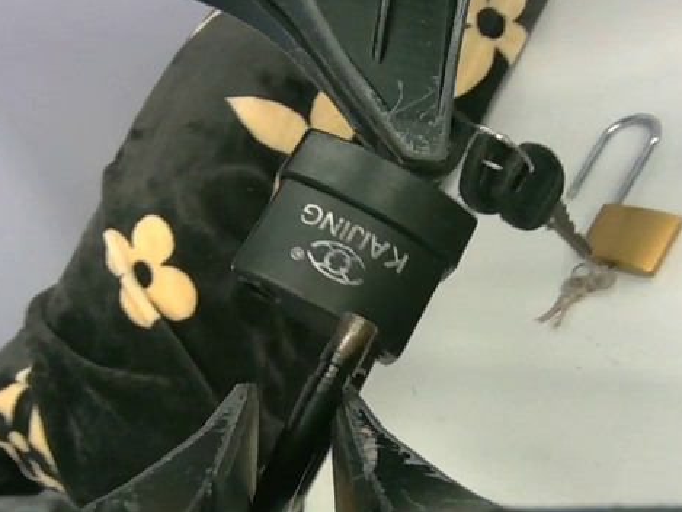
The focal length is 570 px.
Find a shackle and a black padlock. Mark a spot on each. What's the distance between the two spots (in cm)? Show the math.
Shackle: pixel (640, 120), depth ≈ 44.4 cm
Black padlock: pixel (356, 236), depth ≈ 14.9 cm
Difference in the image plane ≈ 28.7 cm
Depth difference = 44.4 - 14.9 = 29.5 cm
Distance = sqrt(difference in the image plane^2 + depth difference^2) = sqrt(28.7^2 + 29.5^2) = 41.2 cm
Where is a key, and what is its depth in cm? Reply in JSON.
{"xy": [589, 277], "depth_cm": 42.0}
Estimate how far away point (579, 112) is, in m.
0.486
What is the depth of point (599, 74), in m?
0.487
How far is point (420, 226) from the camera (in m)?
0.150
